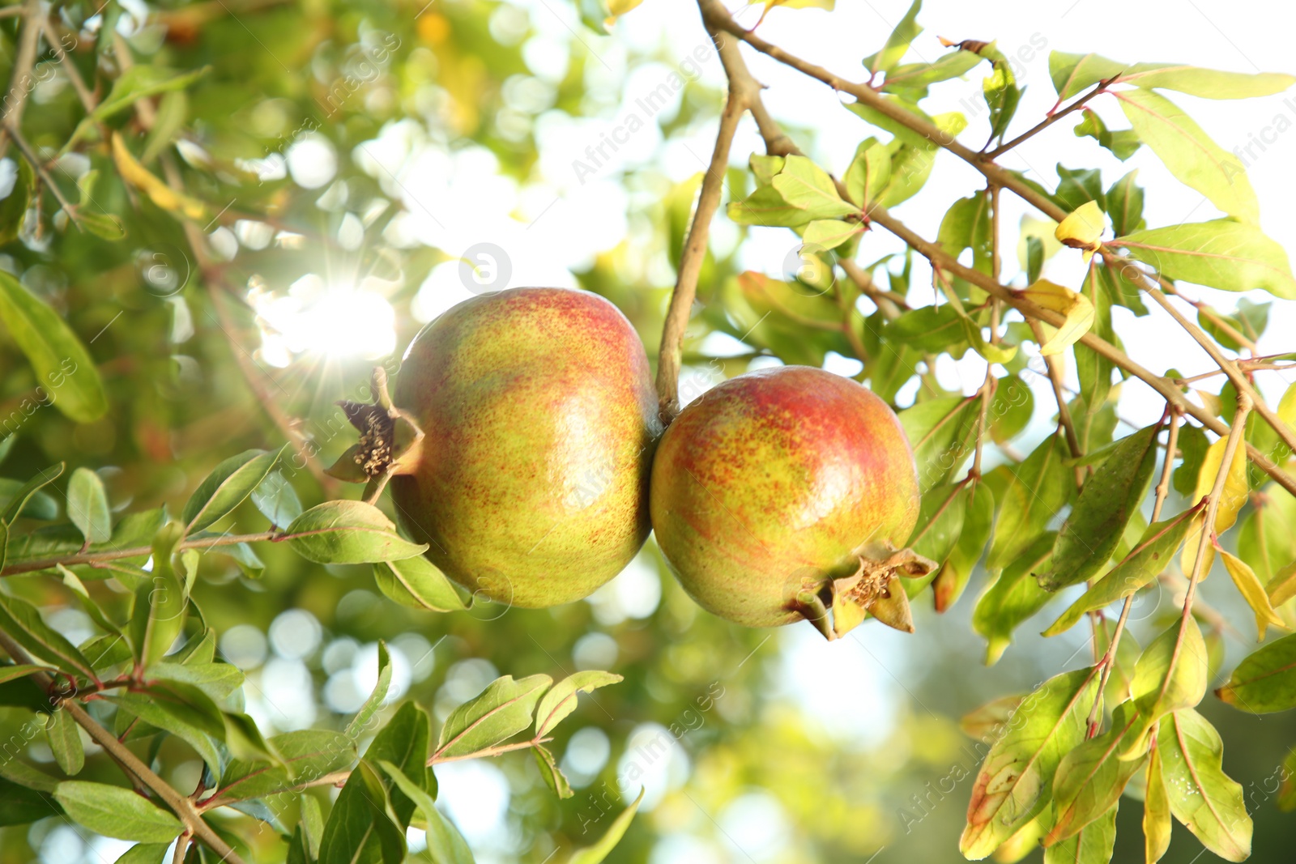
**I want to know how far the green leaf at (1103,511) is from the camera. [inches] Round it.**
Approximately 14 in.

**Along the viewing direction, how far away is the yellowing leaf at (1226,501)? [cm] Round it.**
Approximately 32 cm.

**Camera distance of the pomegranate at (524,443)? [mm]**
Approximately 348 mm.

